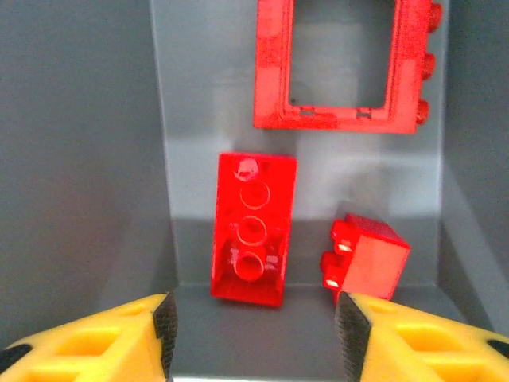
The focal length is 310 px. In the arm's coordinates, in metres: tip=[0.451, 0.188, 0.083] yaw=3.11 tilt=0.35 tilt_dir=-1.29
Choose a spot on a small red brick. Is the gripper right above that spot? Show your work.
Small red brick: pixel (366, 263)
Going straight down, the gripper lands at: (265, 262)
Error right in the picture: about 0.039 m
Error up in the picture: about 0.004 m
Picture right, in the arm's axes = (cos(yaw), sin(yaw)) = (cos(3.11), sin(3.11)) = (-1.000, 0.032)
Picture up, in the arm's axes = (-sin(yaw), cos(yaw)) = (-0.032, -1.000)
Move = error right * picture right + error up * picture up = 0.039 * (-1.000, 0.032) + 0.004 * (-0.032, -1.000) = (-0.039, -0.003) m
Goal = tip + move = (0.451, 0.188) + (-0.039, -0.003) = (0.412, 0.185) m
Distance to move = sqrt((-0.039)^2 + (-0.003)^2) = 0.039 m
Lined up (within 0.02 m)? 0.039 >= 0.02, so no
